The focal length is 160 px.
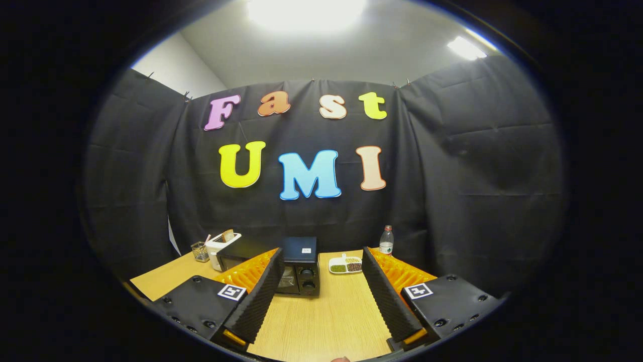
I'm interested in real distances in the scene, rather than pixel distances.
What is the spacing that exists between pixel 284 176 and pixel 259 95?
73.9 centimetres

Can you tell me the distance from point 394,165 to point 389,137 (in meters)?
0.235

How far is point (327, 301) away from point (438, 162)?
3.316 feet

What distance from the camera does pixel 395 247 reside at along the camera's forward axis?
2.997 feet

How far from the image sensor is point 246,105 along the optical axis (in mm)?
925

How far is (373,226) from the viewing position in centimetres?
95.4

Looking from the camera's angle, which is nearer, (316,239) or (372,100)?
(316,239)

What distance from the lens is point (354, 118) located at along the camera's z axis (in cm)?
101.3

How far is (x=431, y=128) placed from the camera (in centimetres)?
86.9

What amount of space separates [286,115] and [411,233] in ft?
3.977

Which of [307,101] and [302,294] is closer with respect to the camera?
[302,294]

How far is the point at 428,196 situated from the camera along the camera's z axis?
876 mm

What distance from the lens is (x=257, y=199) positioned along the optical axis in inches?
34.72

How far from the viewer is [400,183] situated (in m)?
0.965

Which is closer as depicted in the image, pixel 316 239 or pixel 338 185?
pixel 316 239

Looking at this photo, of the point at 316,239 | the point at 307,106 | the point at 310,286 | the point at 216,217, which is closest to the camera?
the point at 310,286

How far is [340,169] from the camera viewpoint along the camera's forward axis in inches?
37.81

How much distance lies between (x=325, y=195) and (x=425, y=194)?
64.9cm

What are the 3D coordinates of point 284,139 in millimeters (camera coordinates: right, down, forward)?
(-258, -313, 939)

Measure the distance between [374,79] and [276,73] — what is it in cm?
128.6

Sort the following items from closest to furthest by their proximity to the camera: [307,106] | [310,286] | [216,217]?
1. [310,286]
2. [216,217]
3. [307,106]

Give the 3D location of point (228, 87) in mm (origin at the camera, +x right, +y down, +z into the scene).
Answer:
(-1483, -1672, 1661)

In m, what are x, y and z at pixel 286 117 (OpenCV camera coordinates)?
(-0.258, -0.494, 0.955)
